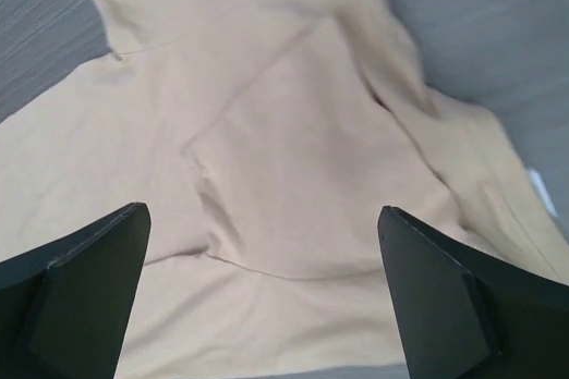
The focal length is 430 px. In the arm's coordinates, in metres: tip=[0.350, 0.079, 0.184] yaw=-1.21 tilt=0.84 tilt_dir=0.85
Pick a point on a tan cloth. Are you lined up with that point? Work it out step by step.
Tan cloth: at (261, 107)
Where the gripper would land if it went straight down: (373, 159)
Gap right in the image ≈ -0.088 m
Gap up in the image ≈ 0.033 m
Image right, in the arm's axes = (cos(yaw), sin(yaw)) = (cos(-1.21), sin(-1.21)) = (0.353, -0.936)
Image up, in the arm's axes = (-sin(yaw), cos(yaw)) = (0.936, 0.353)
Move = gap right × image right + gap up × image up = -0.088 × (0.353, -0.936) + 0.033 × (0.936, 0.353) = (0.000, 0.094) m
Goal = tip + move = (0.350, 0.079) + (0.000, 0.094) = (0.350, 0.173) m
Distance to move = √(0.000² + 0.094²) = 0.094 m
Lined up (within 0.02 m)? 0.094 ≥ 0.02, so no
